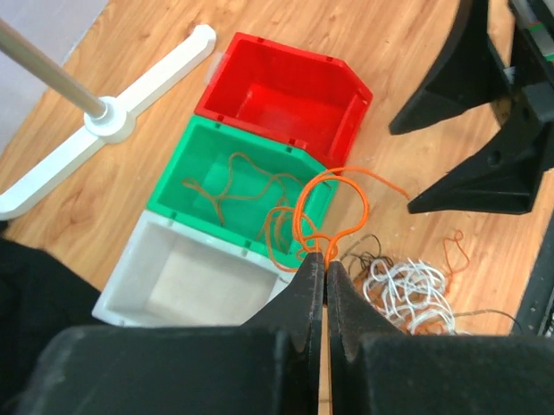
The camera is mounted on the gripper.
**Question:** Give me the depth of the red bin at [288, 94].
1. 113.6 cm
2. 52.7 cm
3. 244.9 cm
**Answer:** 2

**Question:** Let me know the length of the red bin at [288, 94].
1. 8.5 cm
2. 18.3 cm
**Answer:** 2

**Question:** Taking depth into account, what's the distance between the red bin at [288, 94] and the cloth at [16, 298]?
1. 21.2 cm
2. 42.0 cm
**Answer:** 2

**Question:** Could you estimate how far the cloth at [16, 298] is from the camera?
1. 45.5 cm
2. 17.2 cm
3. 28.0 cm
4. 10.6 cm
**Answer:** 1

